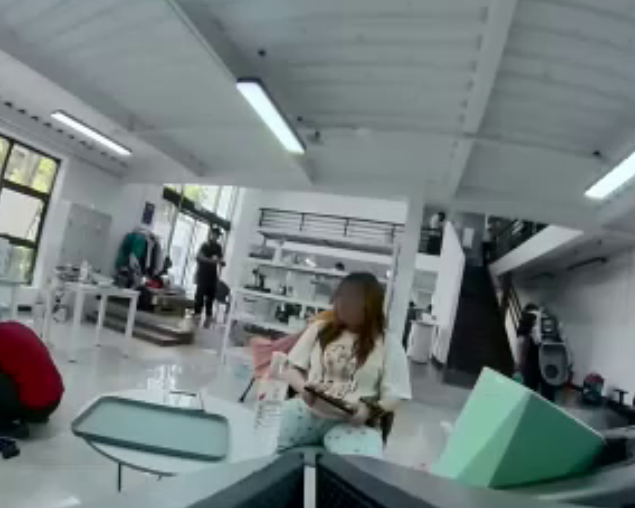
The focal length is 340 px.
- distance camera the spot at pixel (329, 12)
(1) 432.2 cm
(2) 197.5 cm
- (2)
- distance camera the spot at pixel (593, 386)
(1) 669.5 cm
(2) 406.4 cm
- (2)
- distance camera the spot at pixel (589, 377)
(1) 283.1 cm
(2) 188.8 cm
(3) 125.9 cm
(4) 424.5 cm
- (4)
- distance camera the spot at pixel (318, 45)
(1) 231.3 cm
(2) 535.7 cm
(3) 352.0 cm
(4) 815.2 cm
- (1)
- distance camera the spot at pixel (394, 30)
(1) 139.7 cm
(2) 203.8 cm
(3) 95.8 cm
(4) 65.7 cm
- (2)
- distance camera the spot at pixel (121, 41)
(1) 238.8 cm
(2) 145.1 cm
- (1)
